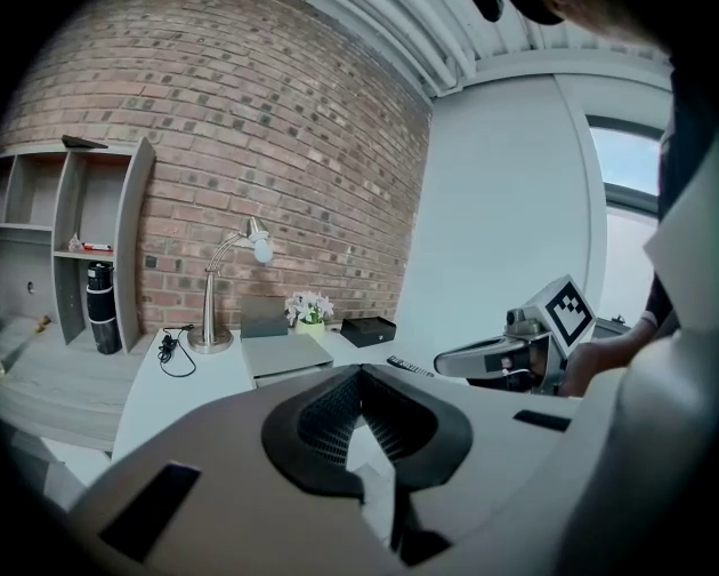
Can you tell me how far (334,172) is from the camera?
2.271 feet

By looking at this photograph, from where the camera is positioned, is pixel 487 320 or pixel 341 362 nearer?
pixel 341 362

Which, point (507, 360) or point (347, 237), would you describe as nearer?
point (507, 360)

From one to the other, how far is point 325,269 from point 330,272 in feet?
0.107

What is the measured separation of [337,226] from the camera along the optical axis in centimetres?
78.0

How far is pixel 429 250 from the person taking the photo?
43.42 inches

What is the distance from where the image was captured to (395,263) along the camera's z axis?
1130 mm

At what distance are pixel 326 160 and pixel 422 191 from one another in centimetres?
80.4

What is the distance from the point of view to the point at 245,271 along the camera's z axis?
57.4 cm

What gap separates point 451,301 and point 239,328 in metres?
1.116

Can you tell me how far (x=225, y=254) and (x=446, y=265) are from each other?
1.143 metres

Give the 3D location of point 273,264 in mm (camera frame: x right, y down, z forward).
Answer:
(-342, -92, 636)

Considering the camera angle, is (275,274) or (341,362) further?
(275,274)

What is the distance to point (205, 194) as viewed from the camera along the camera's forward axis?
1.351 ft

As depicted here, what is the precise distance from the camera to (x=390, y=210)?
3.225 ft

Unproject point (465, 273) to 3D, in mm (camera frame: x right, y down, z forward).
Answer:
(629, -82, 933)

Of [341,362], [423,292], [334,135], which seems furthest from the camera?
[423,292]

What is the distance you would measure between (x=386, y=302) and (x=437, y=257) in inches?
17.89

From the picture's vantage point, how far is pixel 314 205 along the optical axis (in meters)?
0.679

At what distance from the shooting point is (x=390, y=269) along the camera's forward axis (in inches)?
43.72

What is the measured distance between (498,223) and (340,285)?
960mm

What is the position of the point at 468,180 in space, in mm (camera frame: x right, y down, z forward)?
(715, -701, 902)

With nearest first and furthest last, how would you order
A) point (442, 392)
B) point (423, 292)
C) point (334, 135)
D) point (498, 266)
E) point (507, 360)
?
point (442, 392), point (507, 360), point (334, 135), point (498, 266), point (423, 292)
